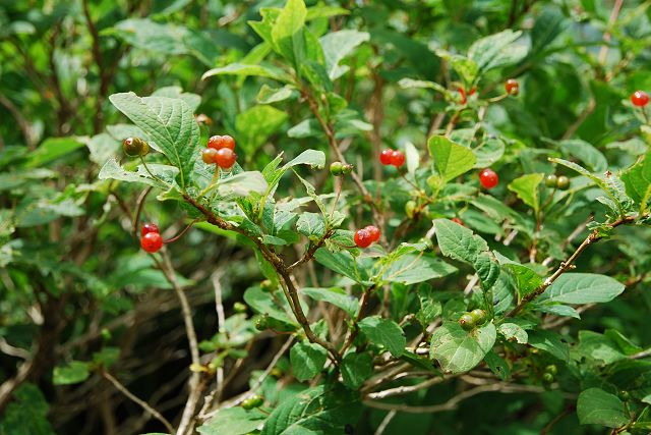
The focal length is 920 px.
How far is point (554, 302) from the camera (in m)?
0.652
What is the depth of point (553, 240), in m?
0.766
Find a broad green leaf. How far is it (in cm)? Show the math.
Pixel: (165, 127)
Edges: (129, 92), (195, 160)
Size in the image = sqrt((195 - 129)**2 + (160 - 92)**2) = 95 px
Actual size ~ 6.0 cm
Depth = focal length * actual size / size in the image = 920 * 6.0 / 95 = 58.1 cm
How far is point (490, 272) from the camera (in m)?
0.642
